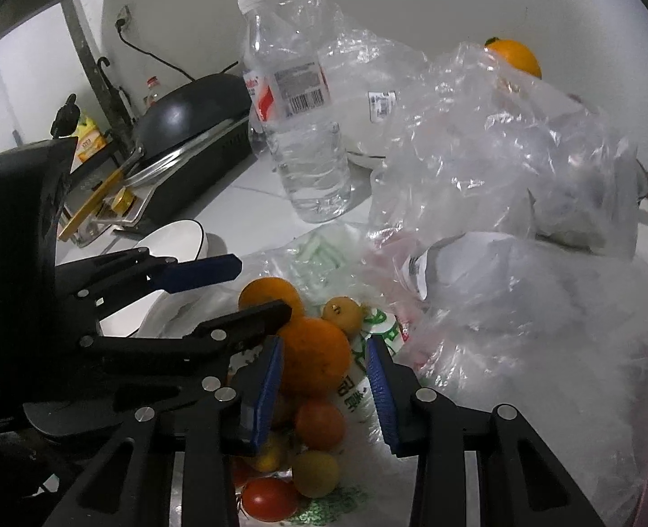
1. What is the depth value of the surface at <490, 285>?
10.6 cm
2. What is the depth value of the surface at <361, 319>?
16.4 cm
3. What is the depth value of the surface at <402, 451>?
6.1 cm
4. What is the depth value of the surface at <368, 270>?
15.4 cm
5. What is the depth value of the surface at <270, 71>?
16.6 cm
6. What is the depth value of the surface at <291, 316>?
15.6 cm
